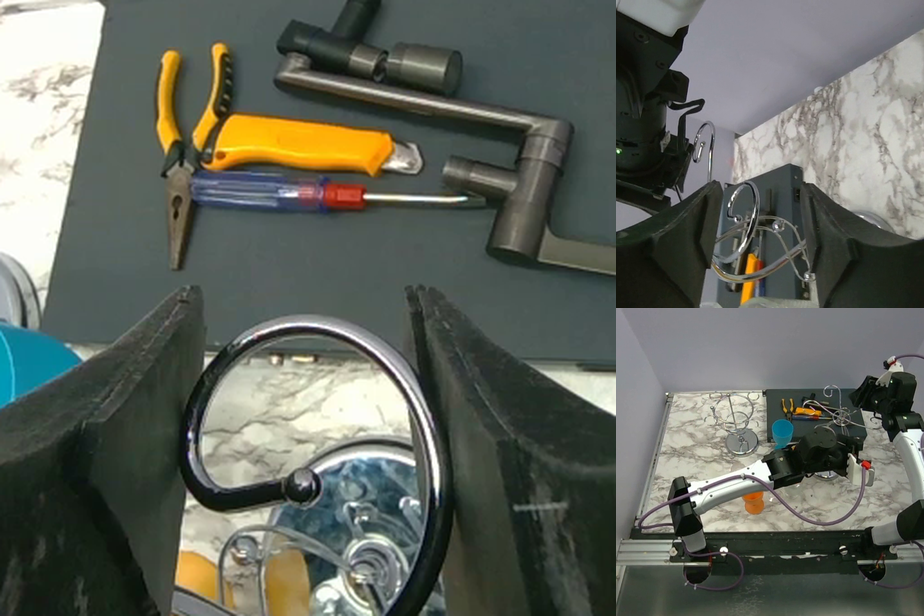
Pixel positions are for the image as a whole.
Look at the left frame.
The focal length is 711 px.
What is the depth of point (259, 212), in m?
0.465
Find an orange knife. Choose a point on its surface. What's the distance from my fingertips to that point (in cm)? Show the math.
Where the fingertips would meet: at (315, 304), depth: about 14.9 cm
Orange knife: at (302, 149), depth: about 45.0 cm
Forward = object depth - fingertip depth = 45.0 - 14.9 = 30.1 cm
Right of the fingertips: about -2.0 cm
Down from the fingertips: about -5.9 cm
Distance = sqrt(forward^2 + right^2 + down^2) = sqrt(30.1^2 + (-2.0)^2 + (-5.9)^2) = 30.7 cm
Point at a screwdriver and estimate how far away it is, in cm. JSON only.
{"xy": [319, 192], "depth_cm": 43.5}
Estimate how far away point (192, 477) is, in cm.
12.1
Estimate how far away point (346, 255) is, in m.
0.436
